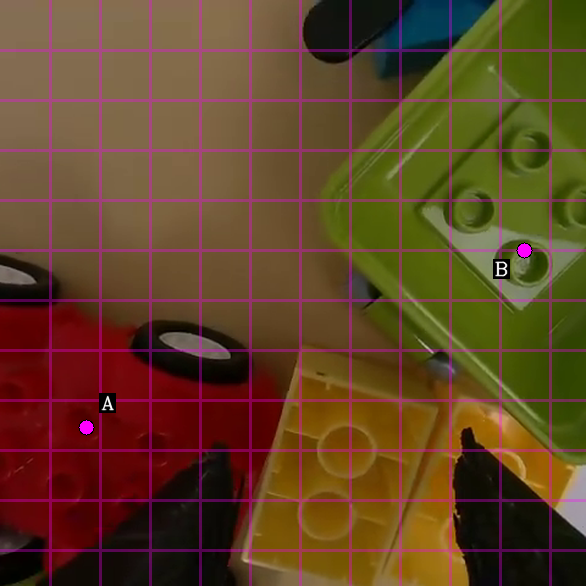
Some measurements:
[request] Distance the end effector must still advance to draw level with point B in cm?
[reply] The forward offset of point B from the gripper's fingertips along the tool axis is 2.4 centimetres.
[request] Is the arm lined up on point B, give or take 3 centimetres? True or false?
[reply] False
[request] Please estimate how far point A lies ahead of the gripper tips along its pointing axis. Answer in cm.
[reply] Ignoring sideways offset, point A is ahead of the fingertips along the gripper's axis by 0.9 centimetres.
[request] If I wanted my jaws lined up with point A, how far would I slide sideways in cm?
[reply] The horizontal offset in the image from the tool tip to point A is 5.5 centimetres to the left.
